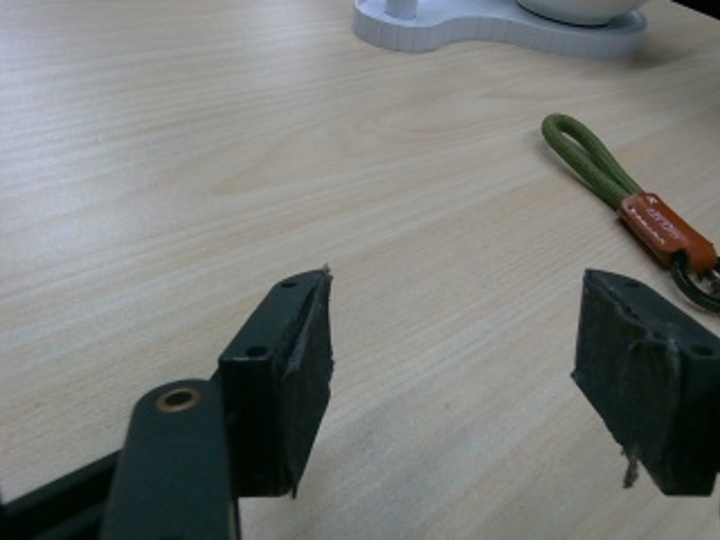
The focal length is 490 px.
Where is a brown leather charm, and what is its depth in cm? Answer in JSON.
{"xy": [669, 237], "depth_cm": 18.4}
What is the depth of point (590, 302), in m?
0.096
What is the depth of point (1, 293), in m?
0.134
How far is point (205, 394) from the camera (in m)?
0.066
